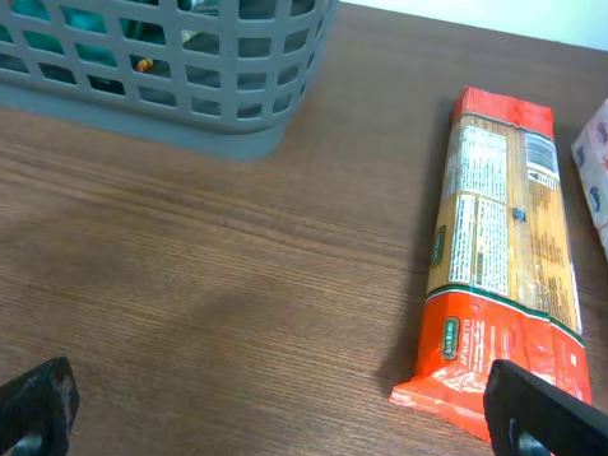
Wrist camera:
Prompt: Whether the orange spaghetti packet is to the gripper's right. Return a boolean.
Response: true

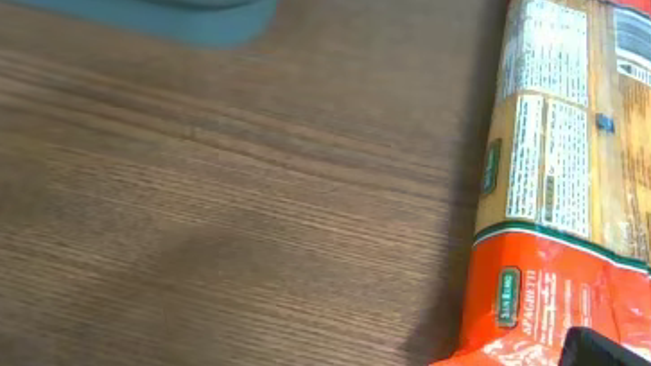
Prompt: Whether the orange spaghetti packet is to the gripper's right. Return a boolean.
Response: true

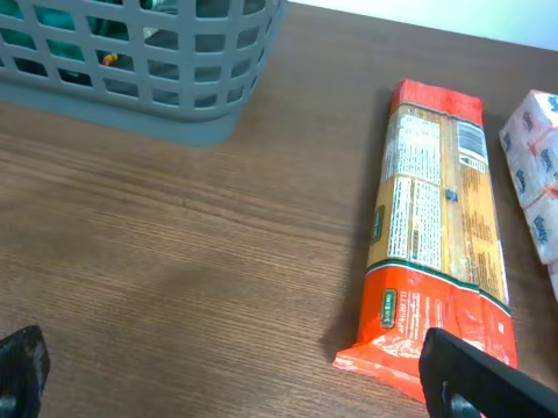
Prompt: Whether the orange spaghetti packet is to the gripper's right. Return a boolean.
Response: true

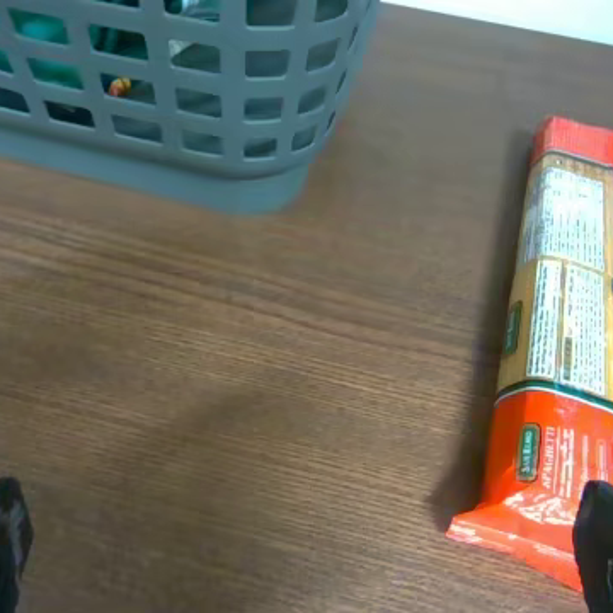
Prompt: Whether the orange spaghetti packet is to the gripper's right. Return a boolean.
Response: true

